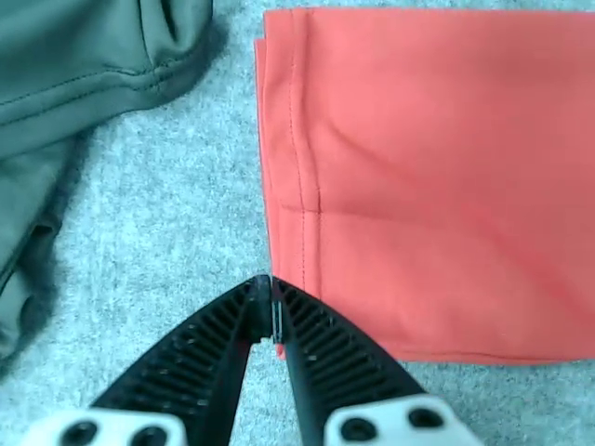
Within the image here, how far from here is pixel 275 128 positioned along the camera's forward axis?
0.167 m

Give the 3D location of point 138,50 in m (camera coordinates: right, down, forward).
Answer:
(-0.055, -0.062, 0.158)

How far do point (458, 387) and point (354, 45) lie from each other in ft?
0.509

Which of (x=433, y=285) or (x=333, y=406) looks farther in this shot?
(x=433, y=285)

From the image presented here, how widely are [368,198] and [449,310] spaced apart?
2.15 inches

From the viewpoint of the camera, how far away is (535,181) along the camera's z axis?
0.544 feet

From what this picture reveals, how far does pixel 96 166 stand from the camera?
0.189 metres

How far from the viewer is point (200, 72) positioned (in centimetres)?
17.9

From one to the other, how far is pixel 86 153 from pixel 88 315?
0.244 ft

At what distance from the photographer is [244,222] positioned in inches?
7.43

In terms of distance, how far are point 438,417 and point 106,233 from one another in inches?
6.37

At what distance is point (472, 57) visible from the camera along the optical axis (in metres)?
0.169

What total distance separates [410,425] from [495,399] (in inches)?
5.75

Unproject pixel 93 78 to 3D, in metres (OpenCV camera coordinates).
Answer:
(-0.076, -0.055, 0.168)

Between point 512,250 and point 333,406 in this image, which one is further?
point 512,250

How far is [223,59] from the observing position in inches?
7.16

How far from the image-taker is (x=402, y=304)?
16.8 centimetres

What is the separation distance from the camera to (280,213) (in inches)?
6.68

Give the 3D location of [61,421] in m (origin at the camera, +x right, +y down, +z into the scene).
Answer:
(-0.039, 0.035, 0.073)

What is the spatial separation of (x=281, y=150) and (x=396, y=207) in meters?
0.051

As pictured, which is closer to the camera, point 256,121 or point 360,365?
point 360,365
